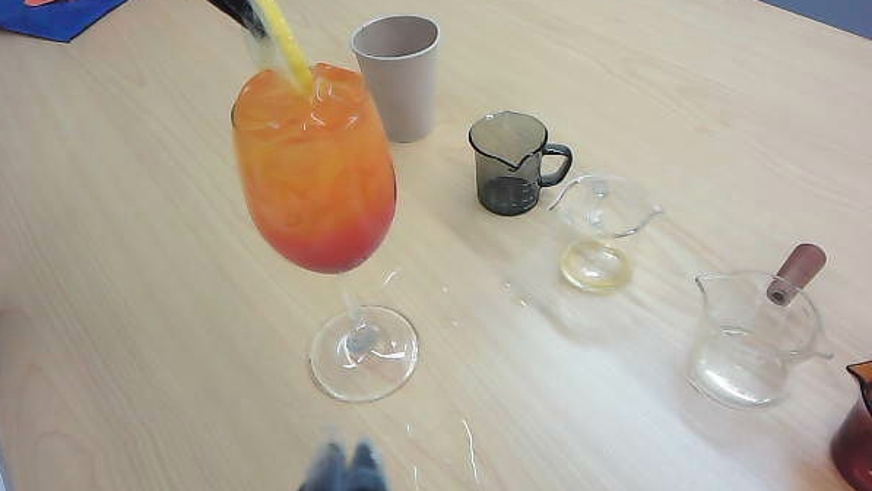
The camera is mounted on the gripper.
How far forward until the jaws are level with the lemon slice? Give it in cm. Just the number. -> 24.5
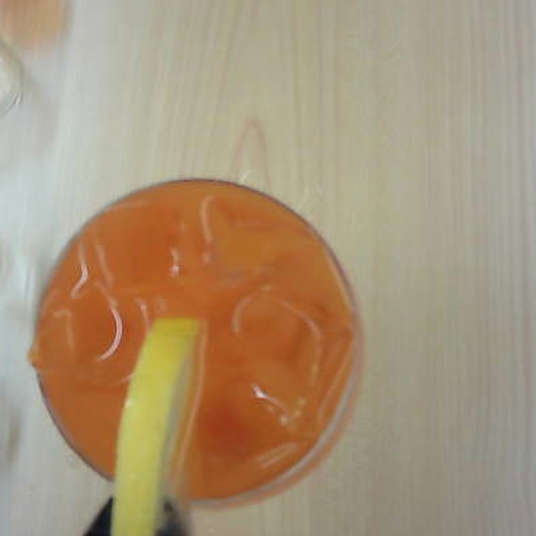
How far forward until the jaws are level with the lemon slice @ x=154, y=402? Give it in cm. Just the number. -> 0.7
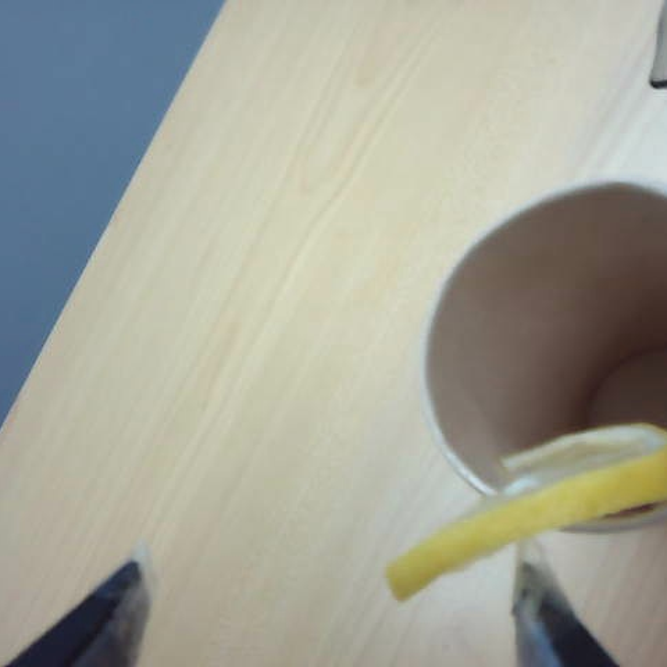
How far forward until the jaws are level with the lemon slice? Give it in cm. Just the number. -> 1.4
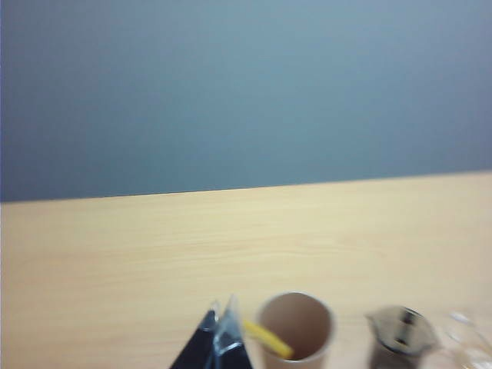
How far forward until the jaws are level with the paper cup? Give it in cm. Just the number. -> 18.1
